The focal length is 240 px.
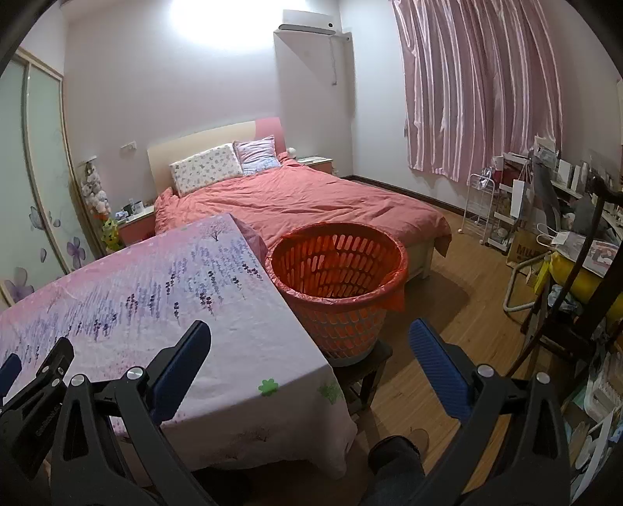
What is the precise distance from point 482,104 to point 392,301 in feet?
7.111

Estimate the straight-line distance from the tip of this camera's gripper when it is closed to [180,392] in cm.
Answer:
8.0

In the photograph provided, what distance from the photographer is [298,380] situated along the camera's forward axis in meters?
0.237

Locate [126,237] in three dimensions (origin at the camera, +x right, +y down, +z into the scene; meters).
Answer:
(-1.706, -0.143, 1.731)

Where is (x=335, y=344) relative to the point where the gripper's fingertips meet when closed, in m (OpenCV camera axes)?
(0.043, 0.132, 0.291)

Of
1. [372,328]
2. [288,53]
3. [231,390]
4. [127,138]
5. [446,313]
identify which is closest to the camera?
[231,390]

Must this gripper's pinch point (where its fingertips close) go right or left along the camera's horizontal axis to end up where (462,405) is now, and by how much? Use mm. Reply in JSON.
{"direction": "right", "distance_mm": 50}

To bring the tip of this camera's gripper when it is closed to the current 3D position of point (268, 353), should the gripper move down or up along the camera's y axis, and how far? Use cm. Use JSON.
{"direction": "down", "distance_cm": 8.5}

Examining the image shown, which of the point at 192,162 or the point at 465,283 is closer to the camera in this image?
the point at 465,283

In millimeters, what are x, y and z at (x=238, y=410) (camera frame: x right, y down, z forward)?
(-79, 172, 212)

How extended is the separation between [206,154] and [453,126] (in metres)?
2.420

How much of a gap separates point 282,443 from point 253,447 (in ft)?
0.146

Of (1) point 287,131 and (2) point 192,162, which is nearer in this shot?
(2) point 192,162

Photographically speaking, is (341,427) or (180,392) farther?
(341,427)

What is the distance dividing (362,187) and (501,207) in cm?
118.5

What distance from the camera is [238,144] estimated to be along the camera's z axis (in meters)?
2.206

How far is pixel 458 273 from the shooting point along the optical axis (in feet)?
4.591

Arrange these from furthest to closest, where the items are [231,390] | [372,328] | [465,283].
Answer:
[465,283] → [372,328] → [231,390]

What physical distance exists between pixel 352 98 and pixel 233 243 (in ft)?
10.310

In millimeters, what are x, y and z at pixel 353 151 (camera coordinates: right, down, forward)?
(601, -1439, 3173)

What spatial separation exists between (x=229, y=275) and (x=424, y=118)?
2.525 meters

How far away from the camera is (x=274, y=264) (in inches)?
18.50

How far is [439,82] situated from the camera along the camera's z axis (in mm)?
1687

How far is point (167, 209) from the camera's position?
1.582 m

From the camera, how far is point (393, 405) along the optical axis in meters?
0.756

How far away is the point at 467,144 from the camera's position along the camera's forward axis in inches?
68.68

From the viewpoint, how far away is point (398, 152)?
8.525 feet
